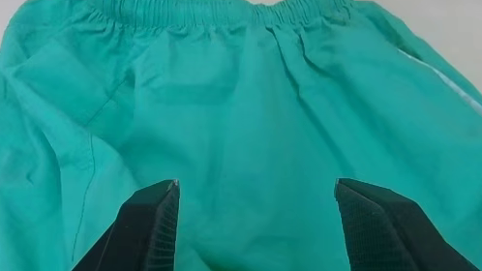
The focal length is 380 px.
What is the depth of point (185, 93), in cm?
20.9
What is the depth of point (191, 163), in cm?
18.1
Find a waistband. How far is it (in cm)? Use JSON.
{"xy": [135, 6], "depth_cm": 23.5}
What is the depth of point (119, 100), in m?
0.213
